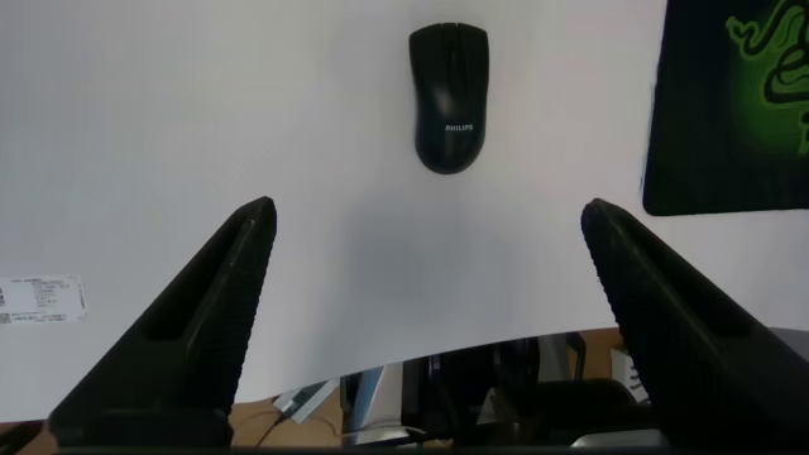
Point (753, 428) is 28.3 cm above the table.
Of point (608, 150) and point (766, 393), point (608, 150) is lower.
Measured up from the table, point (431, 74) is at 3.0 cm.
